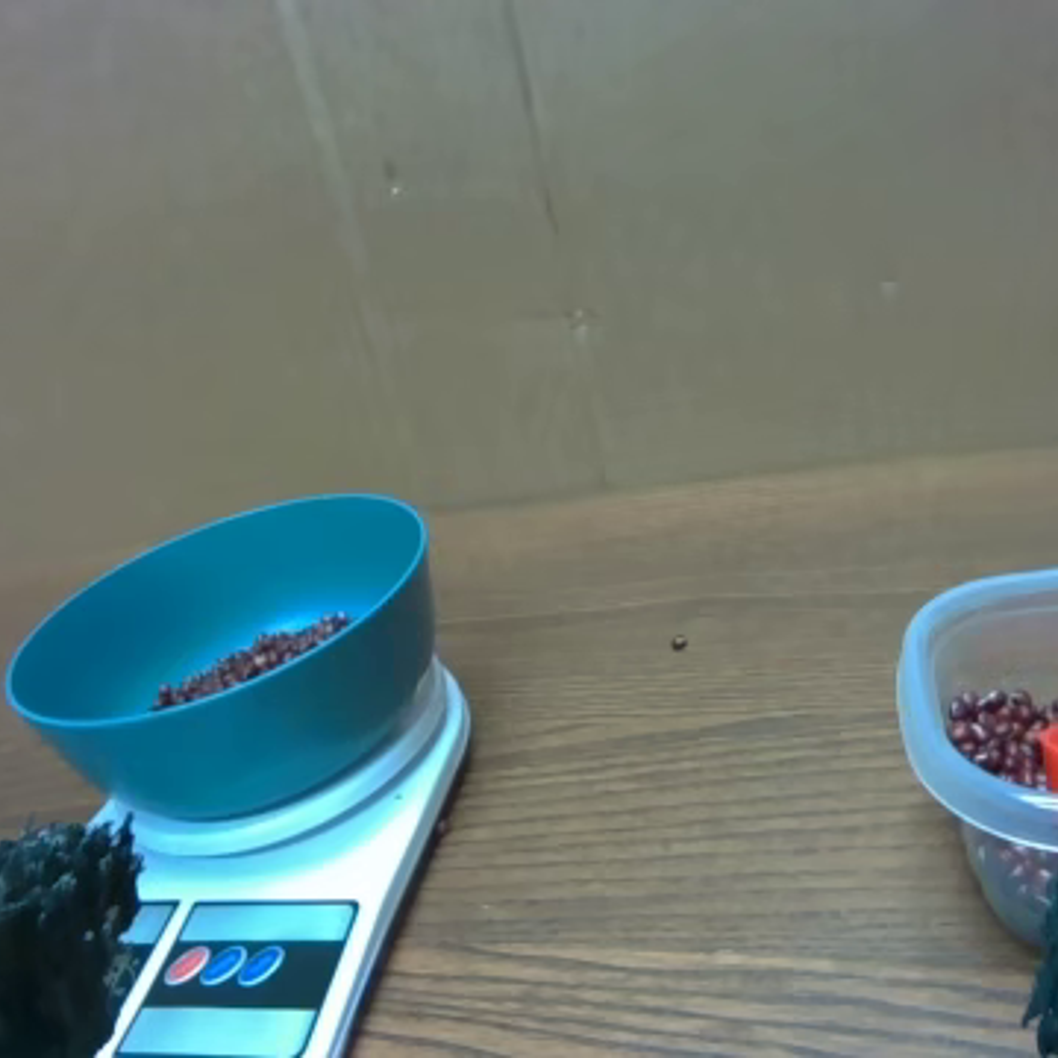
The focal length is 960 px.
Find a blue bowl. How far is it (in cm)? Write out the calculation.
Position in the image: (216, 759)
Endpoints: (63, 753), (428, 571)
Span in the image = √((428 − 63)² + (753 − 571)²) = 408 px
Physical span ≈ 13.8 cm
Distance = focal length × physical span / span in the image = 960 × 13.8 / 408 = 32.5 cm
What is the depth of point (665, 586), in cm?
52.0
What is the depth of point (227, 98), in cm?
59.5
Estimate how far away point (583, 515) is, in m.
0.629
